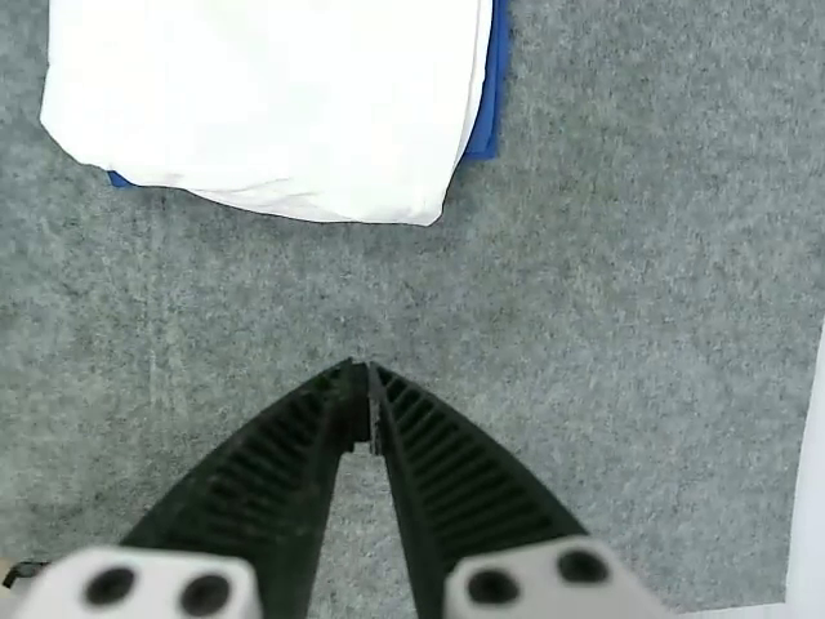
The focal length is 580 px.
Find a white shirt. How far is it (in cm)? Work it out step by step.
Position in the image: (271, 103)
Opposite edges: (40, 113), (498, 113)
Size in the image = 498 - 40 = 458 px
Real size ≈ 18.3 cm
Depth = focal length * real size / size in the image = 580 * 18.3 / 458 = 23.2 cm
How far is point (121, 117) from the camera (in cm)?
20.3
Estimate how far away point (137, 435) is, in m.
0.26
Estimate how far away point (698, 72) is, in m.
0.32
